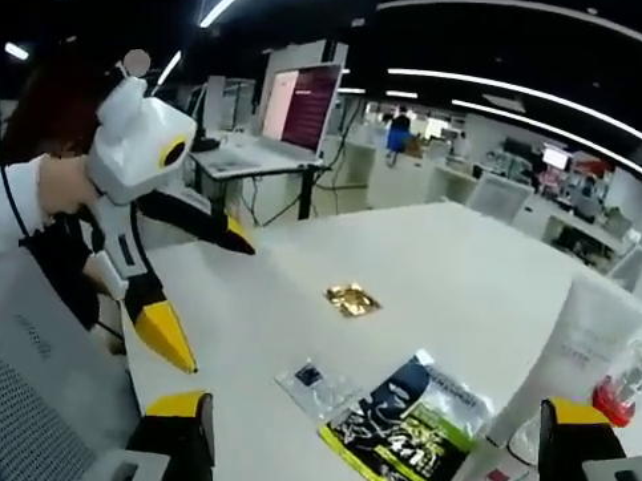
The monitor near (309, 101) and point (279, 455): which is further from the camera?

the monitor near (309, 101)

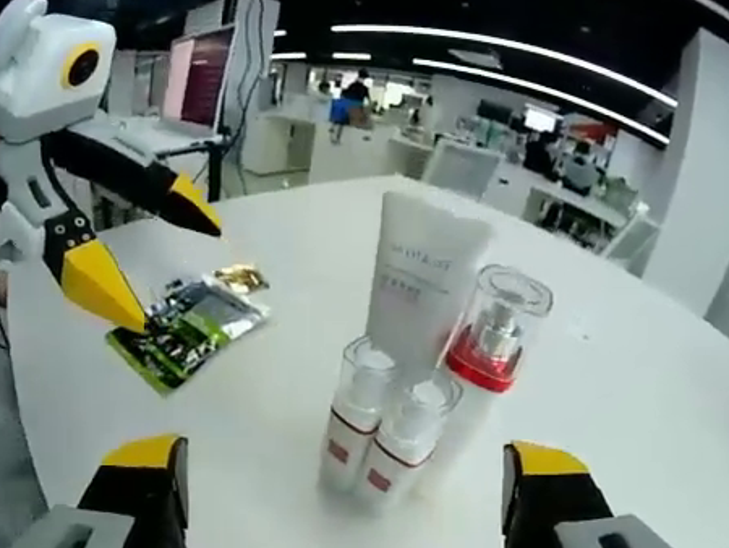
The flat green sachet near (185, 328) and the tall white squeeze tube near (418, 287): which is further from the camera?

the flat green sachet

